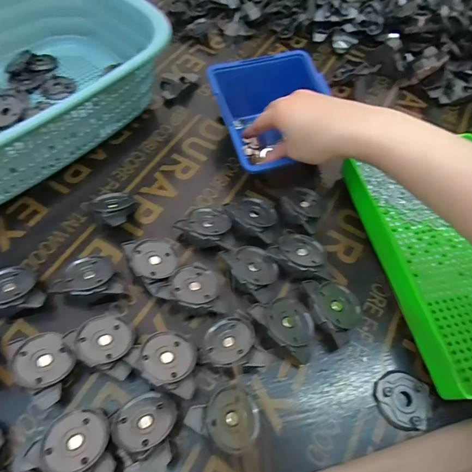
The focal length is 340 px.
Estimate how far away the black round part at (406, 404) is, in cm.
26.7
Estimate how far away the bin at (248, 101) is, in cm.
38.4
